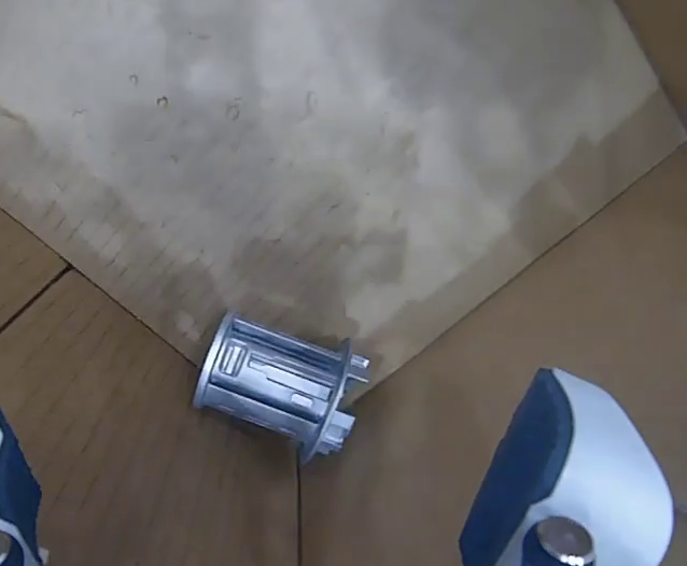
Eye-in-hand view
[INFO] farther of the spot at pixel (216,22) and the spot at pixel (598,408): the spot at pixel (216,22)
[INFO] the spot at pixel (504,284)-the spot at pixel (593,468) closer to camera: the spot at pixel (593,468)
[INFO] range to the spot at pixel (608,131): 9.3 inches
